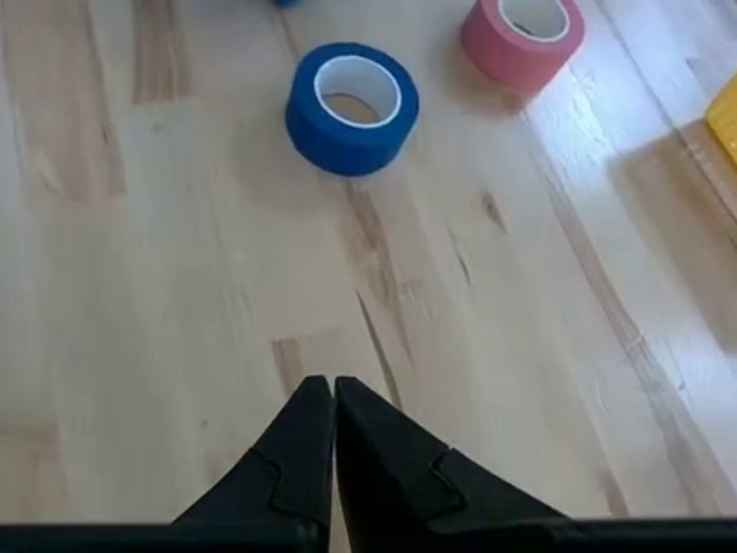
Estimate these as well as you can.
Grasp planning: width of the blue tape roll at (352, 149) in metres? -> 0.057
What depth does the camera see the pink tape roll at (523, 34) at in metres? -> 0.298
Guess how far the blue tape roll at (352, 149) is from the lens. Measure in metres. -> 0.259
